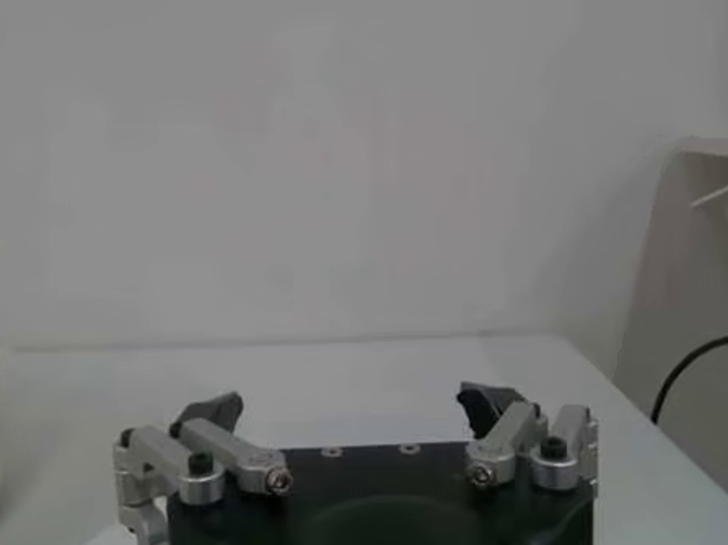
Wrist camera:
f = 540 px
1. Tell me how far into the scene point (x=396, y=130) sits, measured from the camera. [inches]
The camera depth at point (x=396, y=130) is 21.6 inches.
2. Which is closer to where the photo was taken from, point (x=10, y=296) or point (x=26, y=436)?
Of point (x=26, y=436) and point (x=10, y=296), the one nearer the lens is point (x=26, y=436).
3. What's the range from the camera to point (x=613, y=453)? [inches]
The camera sees point (x=613, y=453) at a depth of 16.4 inches.
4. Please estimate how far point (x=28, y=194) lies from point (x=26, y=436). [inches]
Point (x=28, y=194) and point (x=26, y=436) are 10.3 inches apart.
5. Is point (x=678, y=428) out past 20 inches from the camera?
Yes
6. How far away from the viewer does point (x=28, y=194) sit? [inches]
From the viewpoint of this photo, point (x=28, y=194) is 21.5 inches away.
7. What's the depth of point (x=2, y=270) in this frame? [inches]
The camera sees point (x=2, y=270) at a depth of 22.5 inches.
